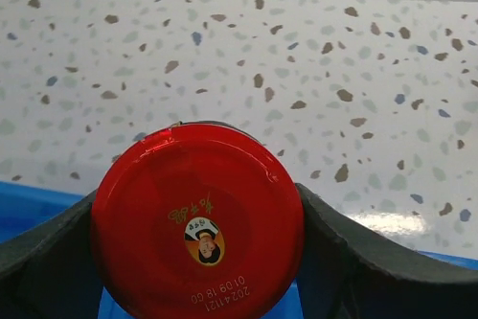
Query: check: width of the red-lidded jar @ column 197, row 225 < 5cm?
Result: No.
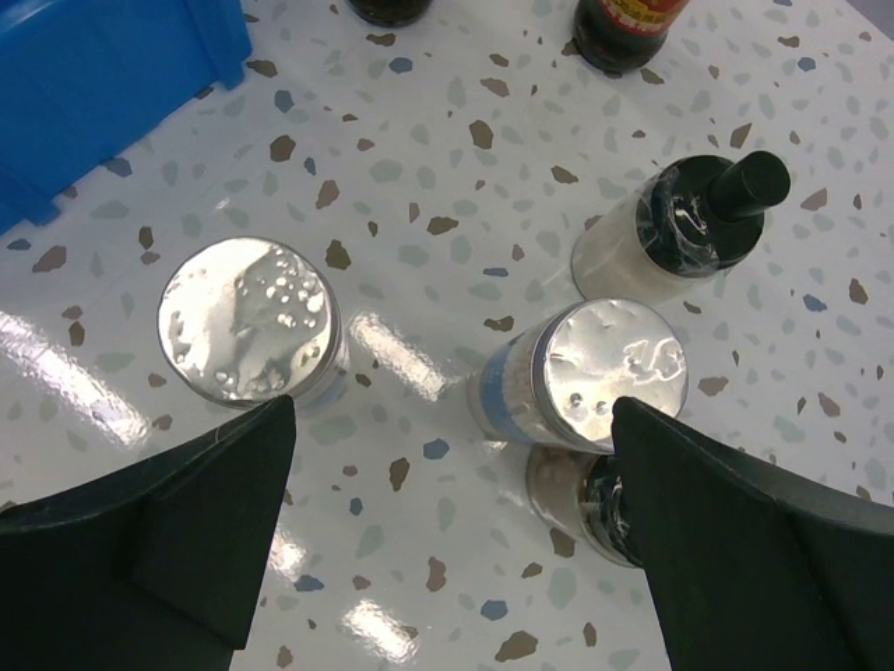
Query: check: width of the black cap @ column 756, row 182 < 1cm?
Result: No.
